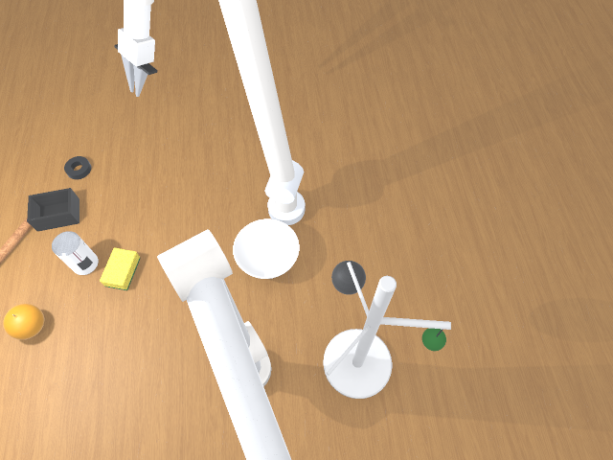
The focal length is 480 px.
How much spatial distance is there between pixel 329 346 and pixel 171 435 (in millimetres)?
399

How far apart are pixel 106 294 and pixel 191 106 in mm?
641

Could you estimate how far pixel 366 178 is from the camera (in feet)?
4.50

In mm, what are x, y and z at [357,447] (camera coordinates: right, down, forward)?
(111, 469, 1035)

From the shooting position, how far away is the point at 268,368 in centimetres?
108.1

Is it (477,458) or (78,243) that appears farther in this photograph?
(78,243)

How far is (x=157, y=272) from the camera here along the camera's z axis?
1.23 meters

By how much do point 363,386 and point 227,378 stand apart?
18.73 inches

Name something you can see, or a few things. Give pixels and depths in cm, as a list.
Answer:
- bowl (265, 248): 126.1 cm
- sponge (120, 268): 119.8 cm
- ball (434, 339): 84.8 cm

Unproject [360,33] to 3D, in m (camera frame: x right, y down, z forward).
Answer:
(0.188, -0.684, 1.667)

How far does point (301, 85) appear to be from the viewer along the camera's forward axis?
1.55 meters

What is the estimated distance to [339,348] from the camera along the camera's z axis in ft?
3.69

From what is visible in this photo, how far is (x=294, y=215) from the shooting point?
127.4 cm

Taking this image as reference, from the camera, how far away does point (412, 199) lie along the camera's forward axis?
1.34 m

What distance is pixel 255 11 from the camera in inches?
30.76

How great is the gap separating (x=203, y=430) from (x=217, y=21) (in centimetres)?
134.6

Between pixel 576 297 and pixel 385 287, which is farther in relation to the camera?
pixel 576 297

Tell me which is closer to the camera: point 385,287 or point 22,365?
point 385,287
